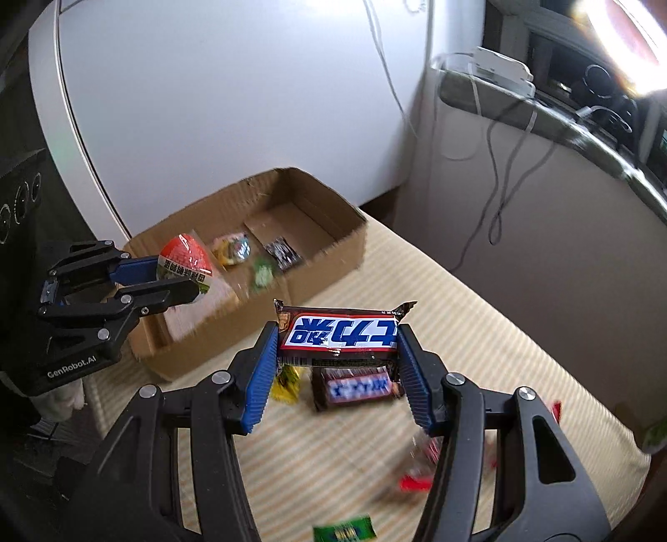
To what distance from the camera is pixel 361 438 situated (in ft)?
0.577

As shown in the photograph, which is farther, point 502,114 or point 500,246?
point 500,246

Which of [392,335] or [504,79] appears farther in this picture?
[504,79]

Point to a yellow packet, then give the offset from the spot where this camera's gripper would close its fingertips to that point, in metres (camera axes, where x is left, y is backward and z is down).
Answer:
(288, 382), offset (0.042, -0.075, 0.067)

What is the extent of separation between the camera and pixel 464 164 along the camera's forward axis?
1.624 feet

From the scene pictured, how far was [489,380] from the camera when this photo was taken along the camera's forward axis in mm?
200

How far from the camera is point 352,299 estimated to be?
0.878 feet

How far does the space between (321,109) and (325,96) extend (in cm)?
2.4

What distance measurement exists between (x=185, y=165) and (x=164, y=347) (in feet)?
0.767

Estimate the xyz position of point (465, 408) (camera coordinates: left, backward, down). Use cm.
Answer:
(-3.8, -5.9, 4.2)

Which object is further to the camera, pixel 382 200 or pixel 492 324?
pixel 382 200

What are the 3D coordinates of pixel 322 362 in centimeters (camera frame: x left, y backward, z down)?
(0.6, -10.7, 4.4)

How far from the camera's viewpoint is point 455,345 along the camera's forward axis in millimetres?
228

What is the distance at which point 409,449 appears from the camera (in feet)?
0.547

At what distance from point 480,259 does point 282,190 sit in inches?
19.80

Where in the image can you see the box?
[334,246]

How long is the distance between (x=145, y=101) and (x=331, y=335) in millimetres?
311

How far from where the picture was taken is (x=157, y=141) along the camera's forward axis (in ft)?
0.746

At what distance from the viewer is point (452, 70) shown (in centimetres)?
39.3
